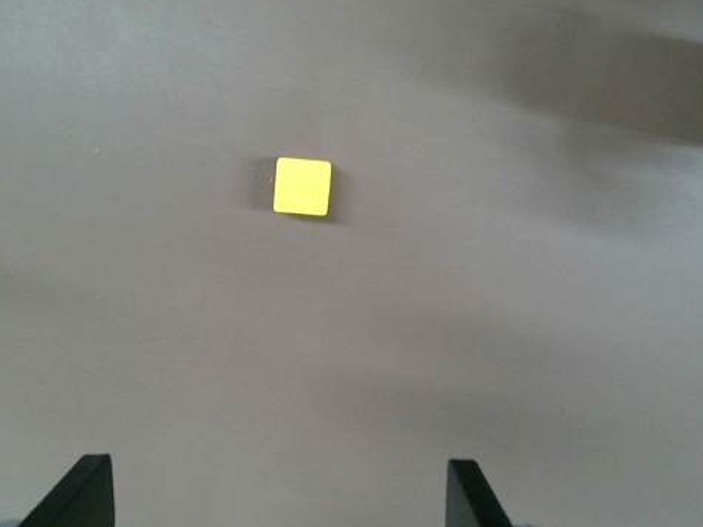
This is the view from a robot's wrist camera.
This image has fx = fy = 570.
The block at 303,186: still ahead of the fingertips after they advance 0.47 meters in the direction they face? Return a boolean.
False
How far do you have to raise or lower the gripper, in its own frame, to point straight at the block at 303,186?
Up: 0.090 meters
